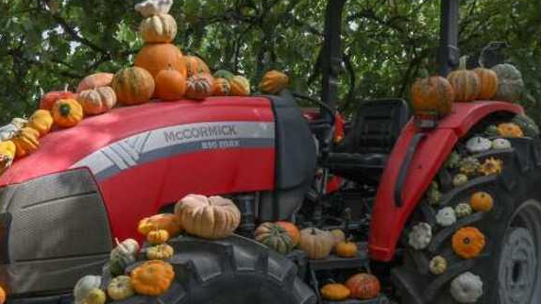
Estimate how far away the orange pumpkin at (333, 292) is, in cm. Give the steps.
Edges: (320, 292), (350, 292)
Actual size ≈ 13.6 cm
Apparent size = 350 − 320 = 30 px
Focal length ≈ 800 px
Depth = focal length × actual size ÷ apparent size = 800 × 13.6 ÷ 30 = 362.7 cm
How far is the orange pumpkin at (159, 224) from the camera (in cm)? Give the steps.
Edges: (138, 223), (180, 225)
Actual size ≈ 14.2 cm
Apparent size = √((180 − 138)² + (225 − 223)²) = 42 px
Depth = focal length × actual size ÷ apparent size = 800 × 14.2 ÷ 42 = 270.5 cm
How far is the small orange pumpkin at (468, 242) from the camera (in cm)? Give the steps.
Edges: (451, 241), (485, 241)
Actual size ≈ 15.8 cm
Apparent size = 485 − 451 = 34 px
Depth = focal length × actual size ÷ apparent size = 800 × 15.8 ÷ 34 = 371.8 cm
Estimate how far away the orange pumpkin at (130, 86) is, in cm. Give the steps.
Edges: (111, 85), (155, 85)
Actual size ≈ 17.0 cm
Apparent size = 155 − 111 = 44 px
Depth = focal length × actual size ÷ apparent size = 800 × 17.0 ÷ 44 = 309.1 cm
